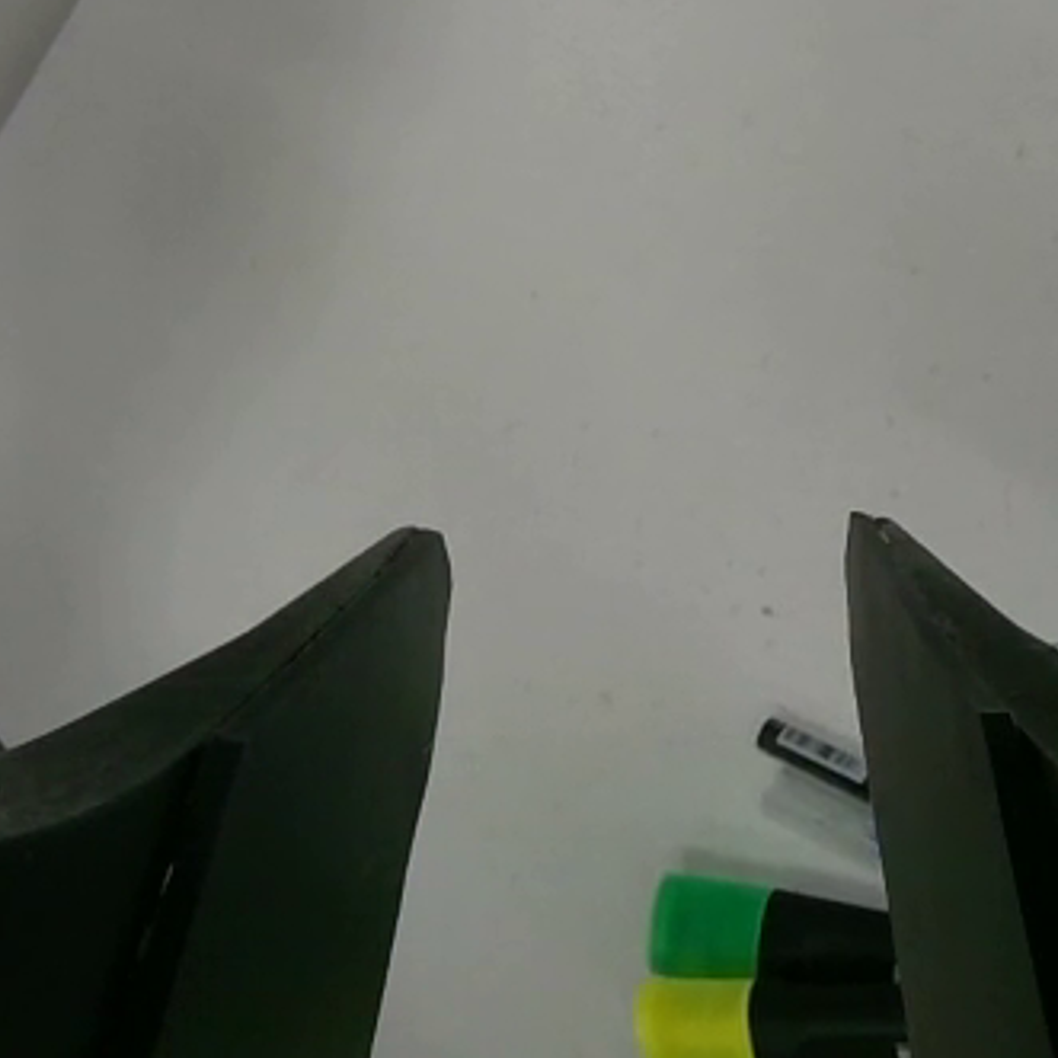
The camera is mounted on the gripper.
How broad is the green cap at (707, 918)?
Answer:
2.8 centimetres
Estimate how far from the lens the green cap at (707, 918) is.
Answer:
32.1 centimetres
